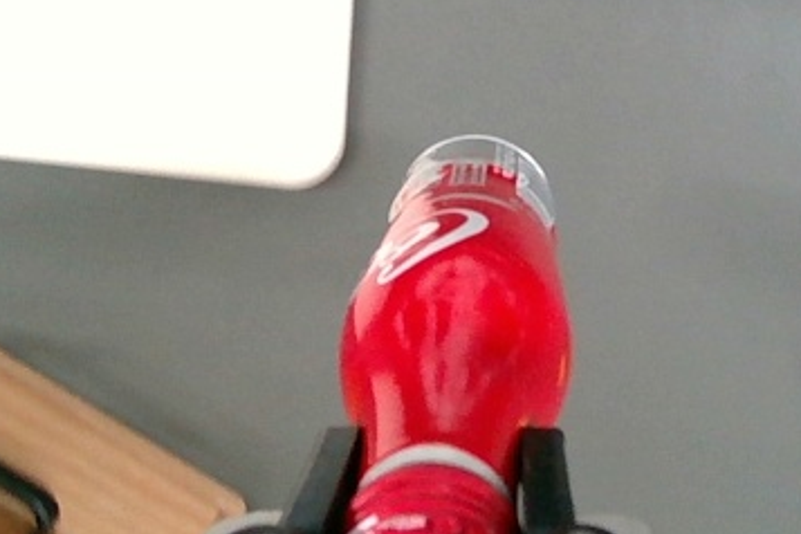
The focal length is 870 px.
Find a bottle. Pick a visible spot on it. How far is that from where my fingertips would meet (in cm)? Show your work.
Where the fingertips would meet: at (430, 477), depth ≈ 15.5 cm
Bottle: at (456, 357), depth ≈ 15.2 cm
Ahead = object depth - fingertip depth = 15.2 - 15.5 = -0.3 cm
Right of the fingertips ≈ 0.5 cm
Down from the fingertips ≈ -2.2 cm
Straight-line distance = √(ahead² + right² + down²) = √((-0.3)² + 0.5² + (-2.2)²) = 2.3 cm
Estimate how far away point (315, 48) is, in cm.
52.6
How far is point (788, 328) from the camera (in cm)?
57.6
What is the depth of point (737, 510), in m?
0.612
